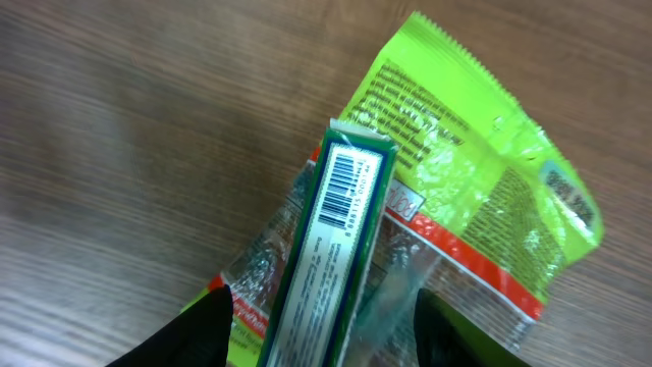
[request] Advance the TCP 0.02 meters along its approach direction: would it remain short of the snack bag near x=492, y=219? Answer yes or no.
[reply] Yes
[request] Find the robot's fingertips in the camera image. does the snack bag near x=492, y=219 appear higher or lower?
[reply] Higher
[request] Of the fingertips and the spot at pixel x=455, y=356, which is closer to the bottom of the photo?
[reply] The spot at pixel x=455, y=356
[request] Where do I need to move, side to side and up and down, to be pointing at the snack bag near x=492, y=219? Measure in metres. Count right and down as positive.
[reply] (0.071, 0.000)
